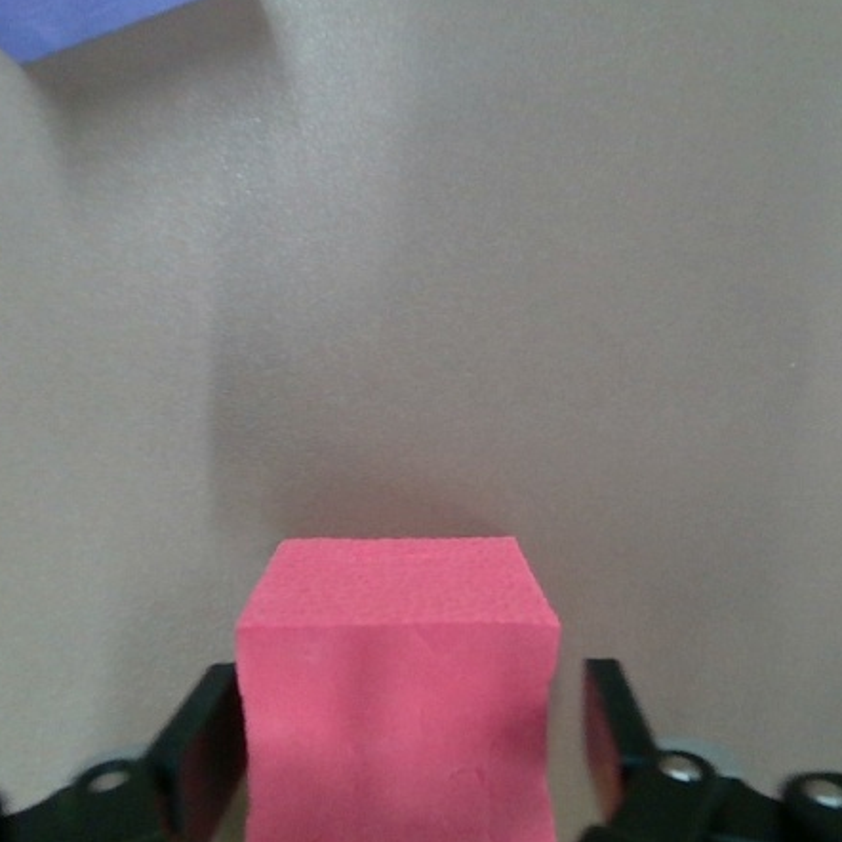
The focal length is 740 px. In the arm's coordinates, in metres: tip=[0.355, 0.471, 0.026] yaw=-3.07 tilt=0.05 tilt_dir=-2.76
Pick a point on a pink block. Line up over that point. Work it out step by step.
Pink block: pixel (397, 658)
Where the gripper would land: (414, 686)
Error right in the image ≈ -0.003 m
Error up in the image ≈ 0.020 m
Image right, in the arm's axes = (cos(yaw), sin(yaw)) = (cos(-3.07), sin(-3.07)) = (-0.997, -0.072)
Image up, in the arm's axes = (-sin(yaw), cos(yaw)) = (0.072, -0.997)
Move = error right × image right + error up × image up = -0.003 × (-0.997, -0.072) + 0.020 × (0.072, -0.997) = (0.004, -0.020) m
Target = tip + move = (0.355, 0.471) + (0.004, -0.020) = (0.359, 0.451) m
Length of the move = √(0.004² + (-0.020)²) = 0.02040 m
Lined up before the move (within 0.02 m)? 0.02040 ≥ 0.02, so no
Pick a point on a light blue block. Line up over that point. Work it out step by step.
Light blue block: pixel (37, 6)
Where the gripper would land: (414, 686)
Error right in the image ≈ -0.078 m
Error up in the image ≈ 0.149 m
Image right, in the arm's axes = (cos(yaw), sin(yaw)) = (cos(-3.07), sin(-3.07)) = (-0.997, -0.072)
Image up, in the arm's axes = (-sin(yaw), cos(yaw)) = (0.072, -0.997)
Move = error right × image right + error up × image up = -0.078 × (-0.997, -0.072) + 0.149 × (0.072, -0.997) = (0.088, -0.143) m
Target = tip + move = (0.355, 0.471) + (0.088, -0.143) = (0.443, 0.328) m
Length of the move = √(0.088² + (-0.143)²) = 0.168 m
Lined up before the move (within 0.02 m)? 0.168 ≥ 0.02, so no
